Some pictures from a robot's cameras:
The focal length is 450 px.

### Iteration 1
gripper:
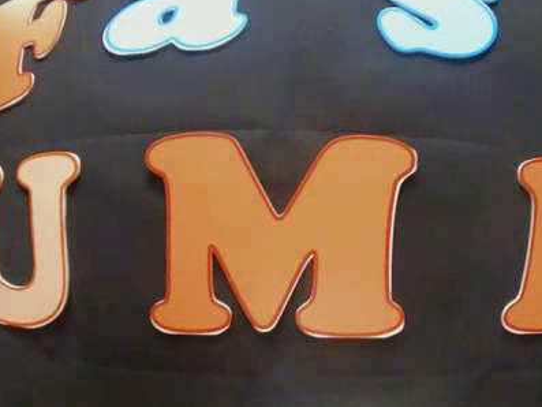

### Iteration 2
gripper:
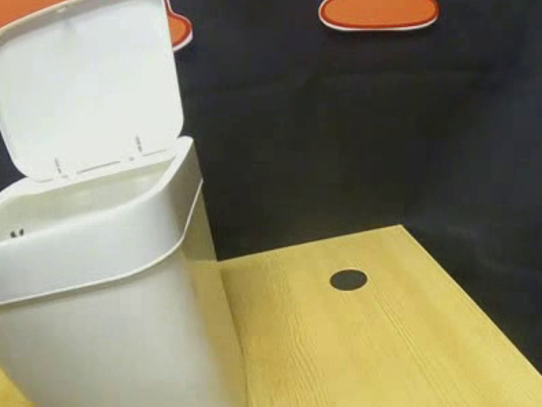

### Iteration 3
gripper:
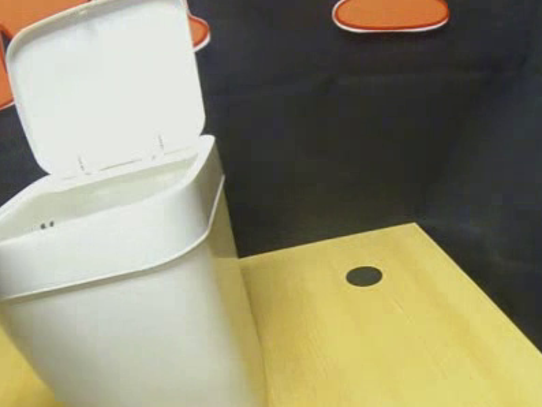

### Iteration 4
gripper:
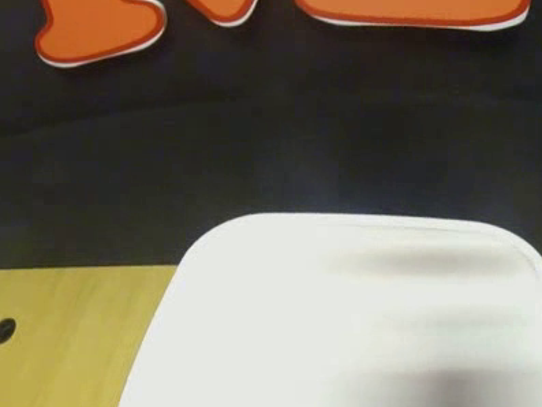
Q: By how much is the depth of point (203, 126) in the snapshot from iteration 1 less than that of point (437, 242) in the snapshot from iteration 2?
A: 0.114 metres
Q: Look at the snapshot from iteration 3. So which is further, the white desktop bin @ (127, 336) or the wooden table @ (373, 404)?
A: The wooden table
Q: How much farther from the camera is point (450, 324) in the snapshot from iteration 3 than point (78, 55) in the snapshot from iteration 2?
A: 0.103 metres
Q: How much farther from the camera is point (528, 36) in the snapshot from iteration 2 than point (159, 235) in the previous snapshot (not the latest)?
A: 0.255 metres
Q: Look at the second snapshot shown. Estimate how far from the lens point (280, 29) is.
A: Around 0.513 metres
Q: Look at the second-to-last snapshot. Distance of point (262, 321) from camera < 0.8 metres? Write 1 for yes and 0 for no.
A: 1
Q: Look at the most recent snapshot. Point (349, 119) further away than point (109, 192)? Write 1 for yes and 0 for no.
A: 0
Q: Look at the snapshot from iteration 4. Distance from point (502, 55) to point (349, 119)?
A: Around 0.125 metres
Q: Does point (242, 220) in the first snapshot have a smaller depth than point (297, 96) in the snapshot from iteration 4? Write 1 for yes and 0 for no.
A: 0
